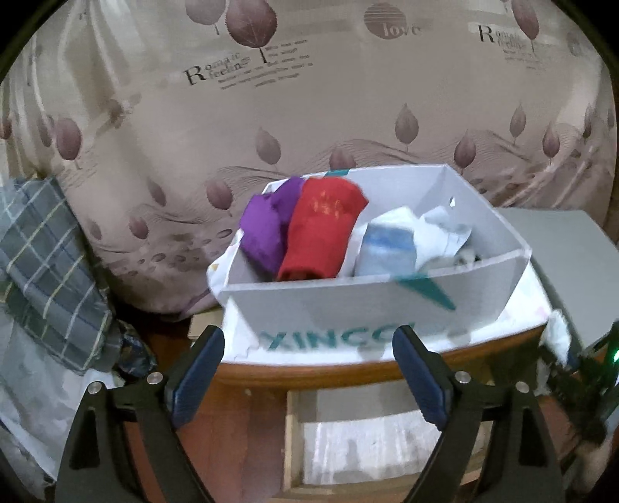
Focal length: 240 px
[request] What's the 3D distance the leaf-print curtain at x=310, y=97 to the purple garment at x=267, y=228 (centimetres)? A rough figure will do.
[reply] About 31cm.
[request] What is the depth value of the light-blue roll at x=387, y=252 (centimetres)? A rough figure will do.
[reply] About 20cm.
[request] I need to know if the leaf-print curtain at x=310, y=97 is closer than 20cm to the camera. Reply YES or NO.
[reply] NO.
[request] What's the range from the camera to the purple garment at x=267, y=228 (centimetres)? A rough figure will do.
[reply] About 24cm.
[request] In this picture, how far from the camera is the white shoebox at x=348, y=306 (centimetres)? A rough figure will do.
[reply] About 19cm.
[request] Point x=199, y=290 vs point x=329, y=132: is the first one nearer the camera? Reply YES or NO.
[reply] NO.
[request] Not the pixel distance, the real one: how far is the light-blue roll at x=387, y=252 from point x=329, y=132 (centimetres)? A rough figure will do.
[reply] About 35cm.
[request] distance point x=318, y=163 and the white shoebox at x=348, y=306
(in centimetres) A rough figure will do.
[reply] About 38cm.
